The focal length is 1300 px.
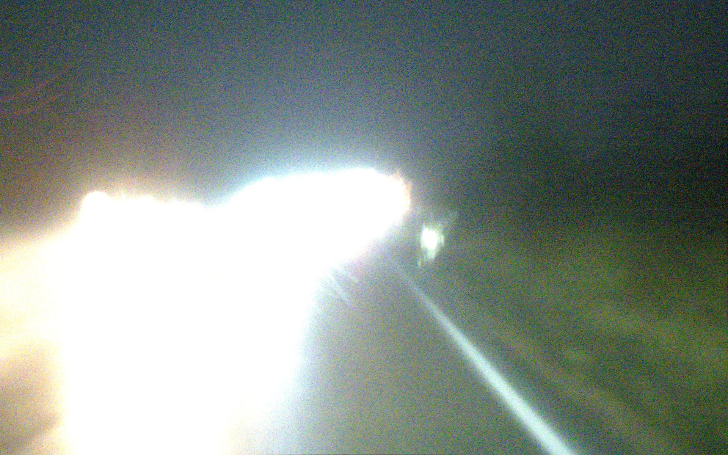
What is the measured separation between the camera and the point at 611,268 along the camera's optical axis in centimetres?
2678

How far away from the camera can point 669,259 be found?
19.9m

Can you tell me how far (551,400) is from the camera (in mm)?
10504

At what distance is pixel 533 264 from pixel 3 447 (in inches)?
1106

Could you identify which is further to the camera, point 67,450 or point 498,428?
point 498,428

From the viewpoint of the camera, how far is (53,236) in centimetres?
3721

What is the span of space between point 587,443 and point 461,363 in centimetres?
482

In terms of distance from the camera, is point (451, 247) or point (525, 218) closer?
point (451, 247)

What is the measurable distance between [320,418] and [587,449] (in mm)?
2068

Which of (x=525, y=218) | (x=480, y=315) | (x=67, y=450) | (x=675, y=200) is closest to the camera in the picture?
(x=67, y=450)

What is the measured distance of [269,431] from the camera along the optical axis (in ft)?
28.8

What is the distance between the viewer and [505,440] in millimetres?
8491

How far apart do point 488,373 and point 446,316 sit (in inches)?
216

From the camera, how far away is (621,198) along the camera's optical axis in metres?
27.1

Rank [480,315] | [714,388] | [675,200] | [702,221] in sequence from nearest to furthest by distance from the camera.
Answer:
[714,388] → [702,221] → [480,315] → [675,200]

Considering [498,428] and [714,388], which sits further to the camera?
[714,388]

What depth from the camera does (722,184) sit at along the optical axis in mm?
17766

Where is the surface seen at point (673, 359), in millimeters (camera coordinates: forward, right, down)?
(15381, 3694, 1606)

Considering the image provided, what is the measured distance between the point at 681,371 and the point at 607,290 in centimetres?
1084

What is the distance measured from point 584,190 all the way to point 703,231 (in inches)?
502

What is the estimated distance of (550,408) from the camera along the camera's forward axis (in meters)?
9.39

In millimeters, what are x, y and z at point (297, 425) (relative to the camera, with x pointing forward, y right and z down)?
(9144, -449, 1418)

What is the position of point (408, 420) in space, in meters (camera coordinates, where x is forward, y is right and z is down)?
(9.32, 0.34, 1.41)
